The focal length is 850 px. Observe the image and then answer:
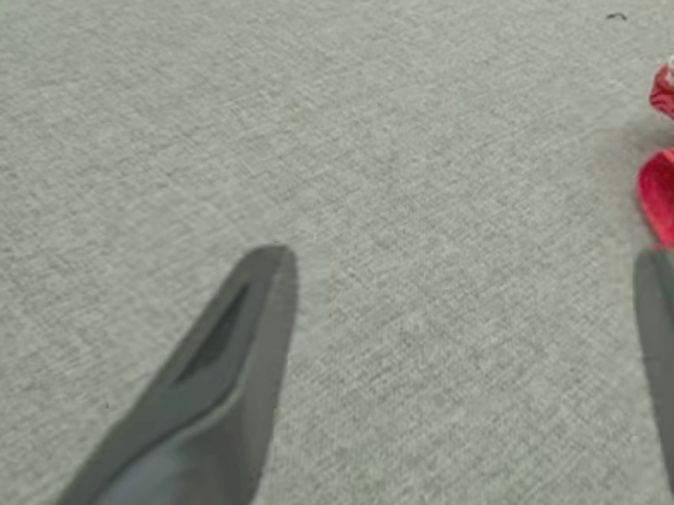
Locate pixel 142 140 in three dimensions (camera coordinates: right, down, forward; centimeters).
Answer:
(-4.7, -2.8, 21.2)

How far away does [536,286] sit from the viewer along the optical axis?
18.4 cm

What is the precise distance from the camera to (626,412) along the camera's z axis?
0.160 metres

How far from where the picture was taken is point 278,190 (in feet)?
0.658

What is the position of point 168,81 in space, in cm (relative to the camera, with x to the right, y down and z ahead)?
(-4.5, -4.7, 23.4)

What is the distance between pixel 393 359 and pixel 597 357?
0.043m

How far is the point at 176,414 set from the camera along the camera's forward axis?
0.266ft

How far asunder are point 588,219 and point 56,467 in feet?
0.433

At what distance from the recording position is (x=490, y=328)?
0.173 meters

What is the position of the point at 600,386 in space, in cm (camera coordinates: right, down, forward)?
(5.4, 2.7, 16.4)

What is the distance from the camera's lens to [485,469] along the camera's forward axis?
0.148 meters

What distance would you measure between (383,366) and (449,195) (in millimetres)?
58

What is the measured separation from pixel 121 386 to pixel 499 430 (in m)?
0.069

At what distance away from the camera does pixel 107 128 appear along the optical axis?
8.47 inches

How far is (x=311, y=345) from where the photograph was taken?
0.166 m

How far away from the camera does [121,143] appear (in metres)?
0.211

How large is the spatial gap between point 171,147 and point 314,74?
0.053m
